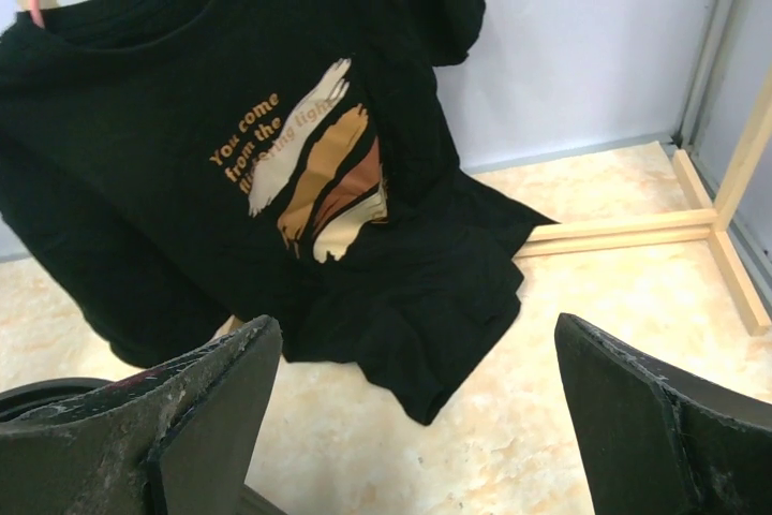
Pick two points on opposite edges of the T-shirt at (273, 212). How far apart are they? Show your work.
Actual size ≈ 53.4 cm
Endpoints: (0, 212), (537, 212)
Size in the image = 537 − 0 = 537 px
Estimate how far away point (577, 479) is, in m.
0.418
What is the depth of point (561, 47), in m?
0.597
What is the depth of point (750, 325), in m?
0.468
